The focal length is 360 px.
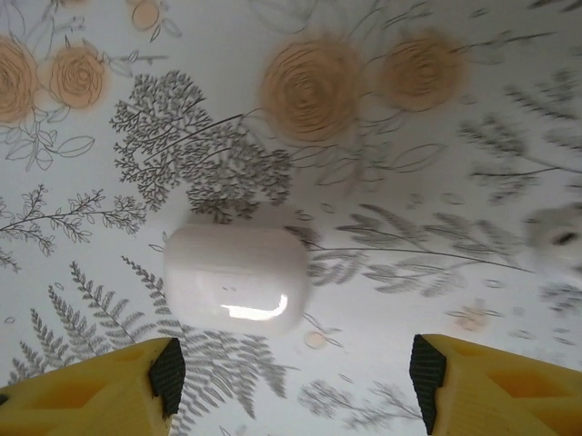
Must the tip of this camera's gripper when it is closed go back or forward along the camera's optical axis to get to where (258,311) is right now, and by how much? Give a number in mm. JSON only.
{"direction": "forward", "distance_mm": 43}

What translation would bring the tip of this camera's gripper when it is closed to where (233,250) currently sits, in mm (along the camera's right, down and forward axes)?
(-24, -23, 40)

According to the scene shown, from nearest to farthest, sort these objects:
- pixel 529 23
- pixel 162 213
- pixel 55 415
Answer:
pixel 55 415 < pixel 529 23 < pixel 162 213

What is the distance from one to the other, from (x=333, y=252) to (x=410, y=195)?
3.8 cm

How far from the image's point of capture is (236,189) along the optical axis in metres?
0.151

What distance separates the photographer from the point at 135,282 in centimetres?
16.7

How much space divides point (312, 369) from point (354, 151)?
0.096m

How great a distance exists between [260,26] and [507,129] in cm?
10.2

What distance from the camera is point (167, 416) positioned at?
0.084 meters

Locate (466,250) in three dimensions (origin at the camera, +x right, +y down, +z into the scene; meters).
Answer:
(0.067, 0.013, 0.137)

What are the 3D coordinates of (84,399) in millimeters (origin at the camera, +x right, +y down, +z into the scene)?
(-42, 37, 71)

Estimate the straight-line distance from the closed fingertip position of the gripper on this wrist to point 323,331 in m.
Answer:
0.062

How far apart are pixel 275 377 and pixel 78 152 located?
138 millimetres

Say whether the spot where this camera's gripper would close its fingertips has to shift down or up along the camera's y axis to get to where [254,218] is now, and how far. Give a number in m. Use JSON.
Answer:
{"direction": "up", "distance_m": 0.035}

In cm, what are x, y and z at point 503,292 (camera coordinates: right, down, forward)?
(8.1, 2.9, 13.7)

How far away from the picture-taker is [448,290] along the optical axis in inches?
5.53

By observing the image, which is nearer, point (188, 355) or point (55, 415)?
point (55, 415)

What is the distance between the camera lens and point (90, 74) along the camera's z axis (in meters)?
0.157

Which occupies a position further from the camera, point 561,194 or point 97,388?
point 561,194

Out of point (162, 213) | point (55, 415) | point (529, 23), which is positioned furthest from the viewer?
point (162, 213)

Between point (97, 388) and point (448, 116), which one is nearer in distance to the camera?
point (97, 388)

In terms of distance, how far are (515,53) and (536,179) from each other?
46mm

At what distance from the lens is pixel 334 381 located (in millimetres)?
155

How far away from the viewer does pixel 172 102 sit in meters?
0.151

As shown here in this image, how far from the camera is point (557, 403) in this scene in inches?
2.31

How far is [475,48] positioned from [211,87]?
102 mm

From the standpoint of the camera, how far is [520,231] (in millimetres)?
132
